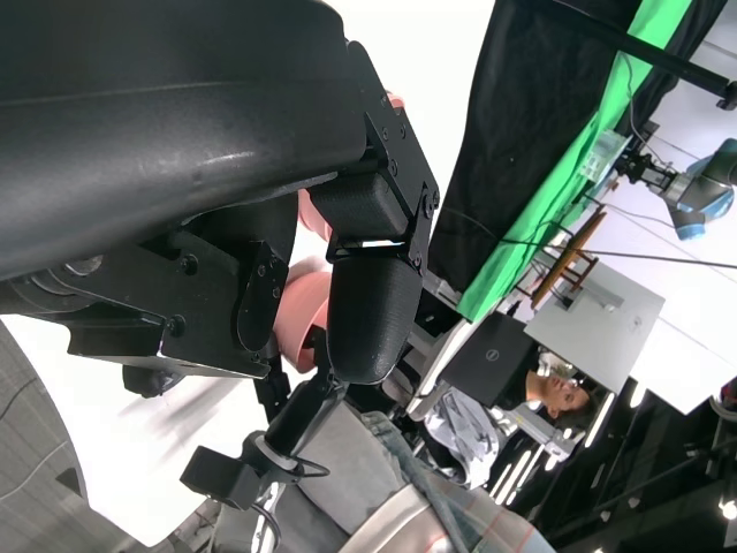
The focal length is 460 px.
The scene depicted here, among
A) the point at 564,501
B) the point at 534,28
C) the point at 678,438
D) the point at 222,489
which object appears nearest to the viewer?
the point at 222,489

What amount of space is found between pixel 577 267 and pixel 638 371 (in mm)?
1313

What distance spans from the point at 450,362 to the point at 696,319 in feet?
4.151

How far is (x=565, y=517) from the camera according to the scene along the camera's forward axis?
150.40 inches

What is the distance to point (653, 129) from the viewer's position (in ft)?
5.629

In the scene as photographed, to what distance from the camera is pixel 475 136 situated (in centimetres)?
97.2

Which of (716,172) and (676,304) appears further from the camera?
(676,304)

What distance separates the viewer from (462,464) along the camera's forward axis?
87.84 inches

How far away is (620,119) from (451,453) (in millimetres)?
1701

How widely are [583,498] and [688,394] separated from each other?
203.5 cm

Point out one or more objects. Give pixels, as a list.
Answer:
- person (553, 398)

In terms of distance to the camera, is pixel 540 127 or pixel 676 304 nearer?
pixel 540 127

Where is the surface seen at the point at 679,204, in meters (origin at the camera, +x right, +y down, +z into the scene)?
(0.820, -0.194, 1.216)

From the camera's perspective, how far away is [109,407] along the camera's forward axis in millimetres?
370

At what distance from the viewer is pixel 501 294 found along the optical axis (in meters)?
1.329

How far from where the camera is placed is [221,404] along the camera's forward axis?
542mm

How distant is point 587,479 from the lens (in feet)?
12.658

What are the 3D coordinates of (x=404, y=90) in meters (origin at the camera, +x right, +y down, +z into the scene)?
(0.029, -0.184, 0.450)
